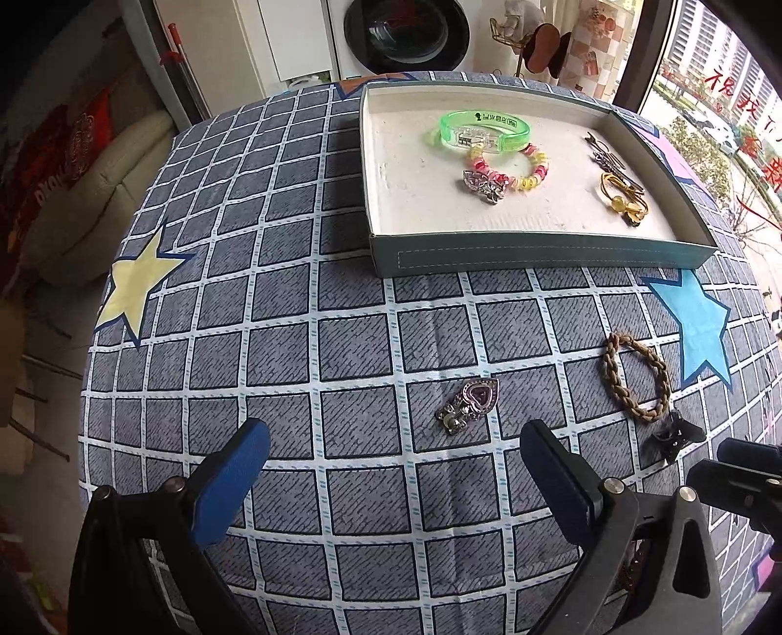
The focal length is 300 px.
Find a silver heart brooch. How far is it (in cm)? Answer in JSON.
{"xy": [468, 405], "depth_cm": 13.4}
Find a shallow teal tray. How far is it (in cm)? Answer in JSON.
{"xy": [537, 254], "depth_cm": 15.2}
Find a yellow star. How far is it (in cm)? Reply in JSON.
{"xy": [137, 283], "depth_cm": 18.4}
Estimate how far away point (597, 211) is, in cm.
17.9
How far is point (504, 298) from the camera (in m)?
0.159
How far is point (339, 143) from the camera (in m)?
0.225
